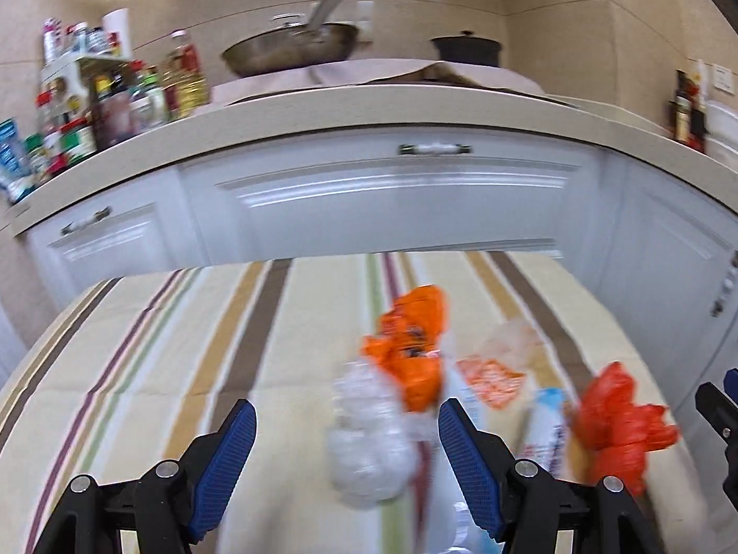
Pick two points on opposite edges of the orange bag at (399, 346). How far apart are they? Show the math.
Actual size ~ 5.3 cm
Endpoints: (363, 344), (438, 349)
Apparent size = sqrt((438 - 363)**2 + (349 - 344)**2) = 75 px
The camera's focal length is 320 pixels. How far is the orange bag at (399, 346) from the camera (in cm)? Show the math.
Distance = focal length * actual size / apparent size = 320 * 5.3 / 75 = 22.6 cm
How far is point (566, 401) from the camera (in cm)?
20.5
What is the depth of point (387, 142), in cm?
42.7
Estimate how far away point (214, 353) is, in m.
0.29
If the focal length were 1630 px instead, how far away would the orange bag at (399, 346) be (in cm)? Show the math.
Distance = focal length * actual size / apparent size = 1630 * 5.3 / 75 = 115.2 cm
